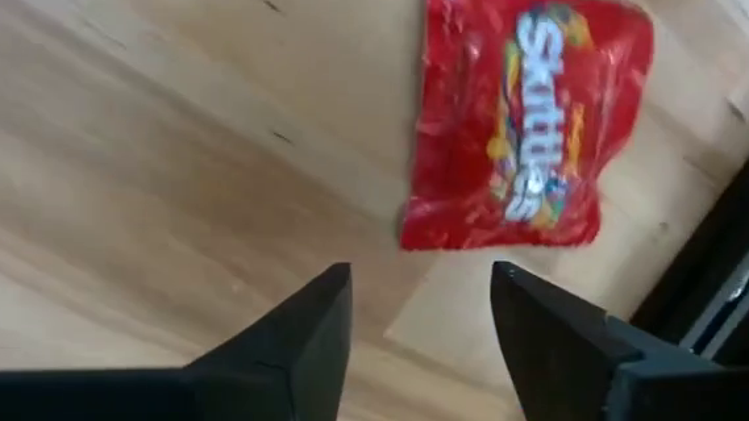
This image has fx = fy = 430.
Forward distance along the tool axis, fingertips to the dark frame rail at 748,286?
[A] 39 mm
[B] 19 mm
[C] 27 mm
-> A
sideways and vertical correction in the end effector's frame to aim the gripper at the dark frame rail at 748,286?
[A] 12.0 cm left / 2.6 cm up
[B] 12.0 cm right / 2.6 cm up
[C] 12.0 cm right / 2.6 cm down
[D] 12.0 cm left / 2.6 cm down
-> C
